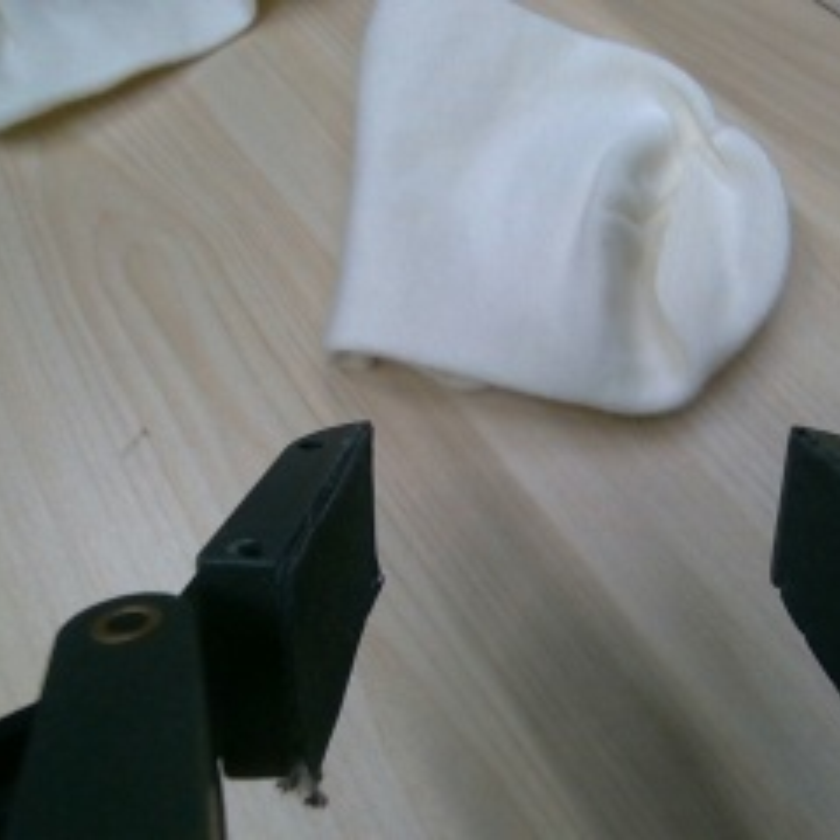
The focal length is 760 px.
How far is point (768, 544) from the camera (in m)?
0.133
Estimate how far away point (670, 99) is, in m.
0.158
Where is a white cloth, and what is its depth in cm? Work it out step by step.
Position in the image: (568, 243)
Endpoints: (359, 167), (785, 250)
Apparent size = √((785 − 359)² + (250 − 167)²) = 434 px
Actual size ≈ 8.5 cm
Depth = focal length × actual size ÷ apparent size = 760 × 8.5 ÷ 434 = 14.9 cm
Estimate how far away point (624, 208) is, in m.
0.146
